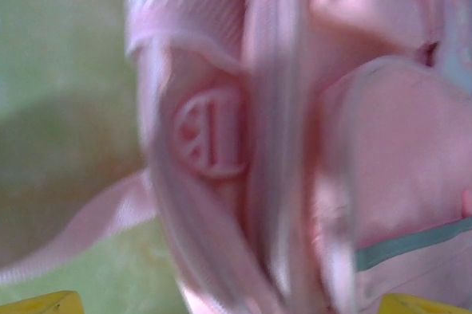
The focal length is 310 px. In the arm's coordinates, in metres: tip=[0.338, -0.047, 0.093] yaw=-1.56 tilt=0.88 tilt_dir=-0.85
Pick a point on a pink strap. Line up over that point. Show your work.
Pink strap: at (125, 205)
Spot straight below the gripper: (190, 275)
Gap right in the picture: about -0.001 m
Gap up in the picture: about 0.024 m
Picture right, in the arm's axes = (cos(yaw), sin(yaw)) = (cos(-1.56), sin(-1.56)) = (0.011, -1.000)
Picture up, in the arm's axes = (-sin(yaw), cos(yaw)) = (1.000, 0.011)
Move = gap right * picture right + gap up * picture up = -0.001 * (0.011, -1.000) + 0.024 * (1.000, 0.011) = (0.024, 0.001) m
New position = tip + move = (0.338, -0.047) + (0.024, 0.001) = (0.362, -0.046) m
Length of the move = sqrt(0.024^2 + 0.001^2) = 0.024 m
Lined up to begin with (within 0.02 m)? 0.024 >= 0.02, so no
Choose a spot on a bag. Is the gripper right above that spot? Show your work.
Bag: at (311, 133)
Spot straight below the gripper: (190, 275)
Gap right in the picture: about 0.055 m
Gap up in the picture: about 0.056 m
Picture right, in the arm's axes = (cos(yaw), sin(yaw)) = (cos(-1.56), sin(-1.56)) = (0.011, -1.000)
Picture up, in the arm's axes = (-sin(yaw), cos(yaw)) = (1.000, 0.011)
Move = gap right * picture right + gap up * picture up = 0.055 * (0.011, -1.000) + 0.056 * (1.000, 0.011) = (0.057, -0.054) m
New position = tip + move = (0.338, -0.047) + (0.057, -0.054) = (0.395, -0.101) m
Length of the move = sqrt(0.057^2 + (-0.054)^2) = 0.079 m
Lined up (within 0.02 m)? 0.079 >= 0.02, so no
